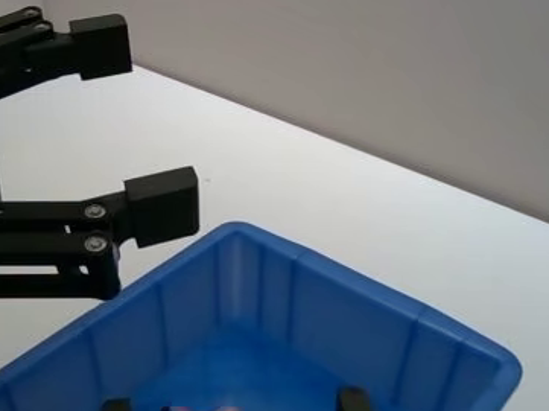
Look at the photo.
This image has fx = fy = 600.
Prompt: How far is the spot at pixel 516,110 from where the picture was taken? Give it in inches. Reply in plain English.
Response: The distance between the lens and the spot at pixel 516,110 is 19.8 in.

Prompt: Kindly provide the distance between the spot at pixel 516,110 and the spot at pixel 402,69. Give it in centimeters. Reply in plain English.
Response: The vector from the spot at pixel 516,110 to the spot at pixel 402,69 has a length of 10.3 cm.

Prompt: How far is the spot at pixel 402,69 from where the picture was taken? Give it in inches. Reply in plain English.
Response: From the lens, the spot at pixel 402,69 is about 21.7 in away.

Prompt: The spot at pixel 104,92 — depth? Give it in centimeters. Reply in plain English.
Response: The distance between the lens and the spot at pixel 104,92 is 68.6 cm.

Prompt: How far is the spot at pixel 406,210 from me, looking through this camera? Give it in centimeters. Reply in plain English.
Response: The spot at pixel 406,210 has a depth from the camera of 51.6 cm.

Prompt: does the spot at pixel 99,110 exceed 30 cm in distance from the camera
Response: yes

